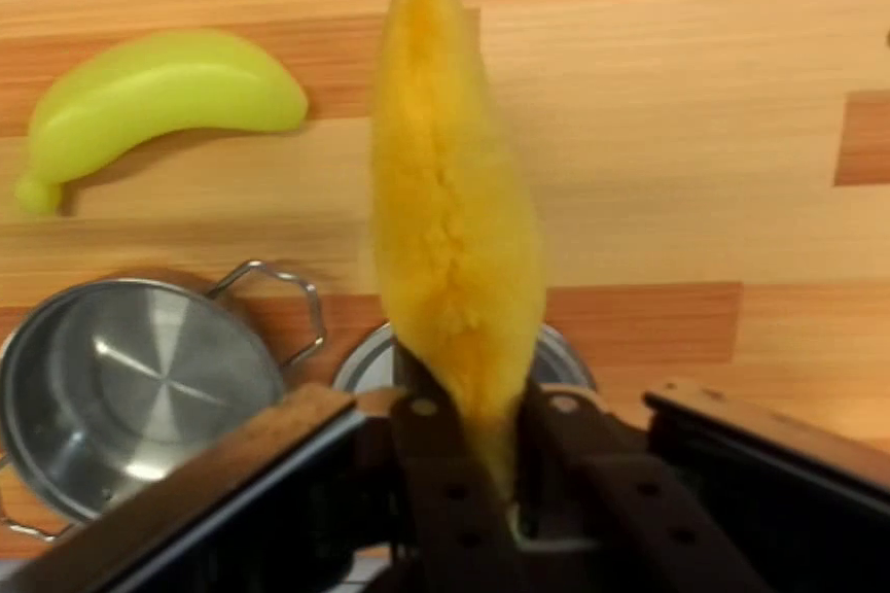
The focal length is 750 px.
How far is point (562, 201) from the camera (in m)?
0.245
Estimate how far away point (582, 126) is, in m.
0.237
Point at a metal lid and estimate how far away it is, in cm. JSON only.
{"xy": [559, 365], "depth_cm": 25.3}
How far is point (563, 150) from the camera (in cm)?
24.0
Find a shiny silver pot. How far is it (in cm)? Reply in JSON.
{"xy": [138, 373], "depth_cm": 27.6}
